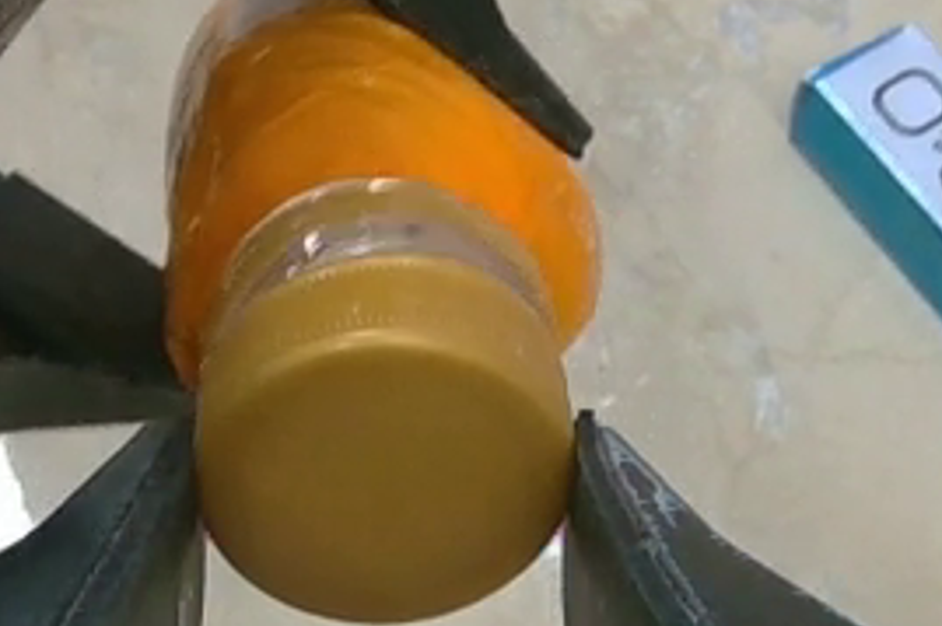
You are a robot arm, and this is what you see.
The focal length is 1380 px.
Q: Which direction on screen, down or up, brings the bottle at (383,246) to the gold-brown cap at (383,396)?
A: Down.
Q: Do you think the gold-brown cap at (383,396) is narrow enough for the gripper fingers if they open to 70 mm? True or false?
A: True.
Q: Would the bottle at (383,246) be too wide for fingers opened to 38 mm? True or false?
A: True.
